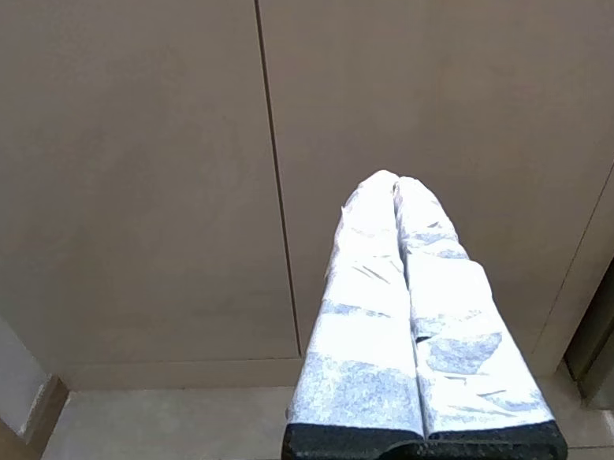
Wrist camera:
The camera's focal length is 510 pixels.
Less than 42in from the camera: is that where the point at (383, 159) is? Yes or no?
Yes
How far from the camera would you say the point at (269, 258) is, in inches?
Roughly 33.0in
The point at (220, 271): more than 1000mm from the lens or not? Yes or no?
No
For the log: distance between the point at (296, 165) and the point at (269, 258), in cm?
Roughly 19.7cm
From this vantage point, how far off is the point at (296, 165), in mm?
Roughly 701mm
